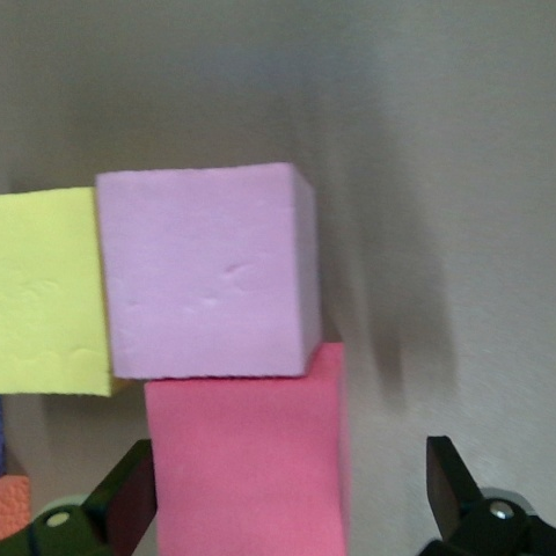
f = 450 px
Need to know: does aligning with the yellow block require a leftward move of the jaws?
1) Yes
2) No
1) Yes
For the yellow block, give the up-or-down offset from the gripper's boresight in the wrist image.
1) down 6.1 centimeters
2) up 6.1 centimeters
2) up 6.1 centimeters
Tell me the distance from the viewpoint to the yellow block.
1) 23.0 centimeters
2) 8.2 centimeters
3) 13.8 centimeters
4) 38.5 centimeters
3) 13.8 centimeters
